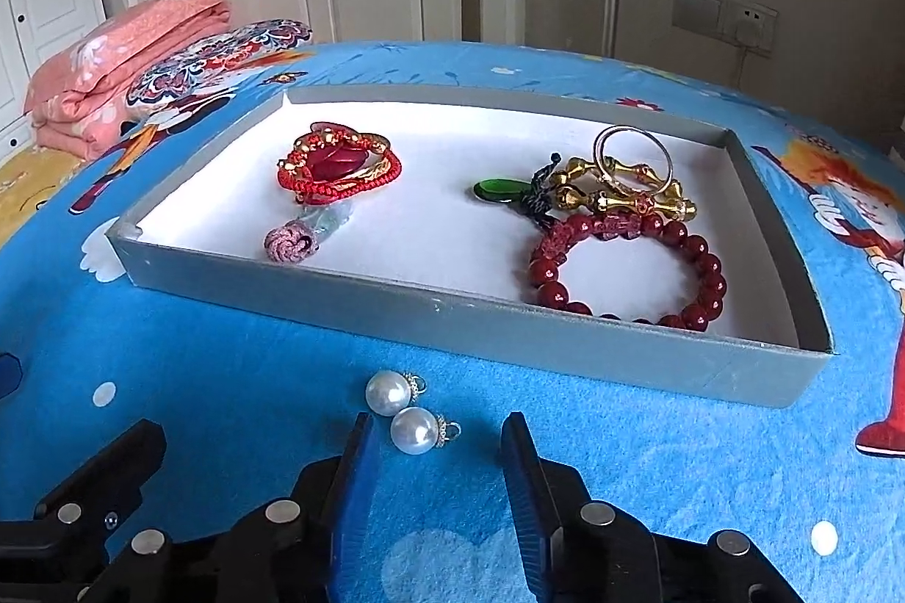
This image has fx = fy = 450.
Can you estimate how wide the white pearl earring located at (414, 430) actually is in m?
0.017 m
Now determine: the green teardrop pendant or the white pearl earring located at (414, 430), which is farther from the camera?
The green teardrop pendant
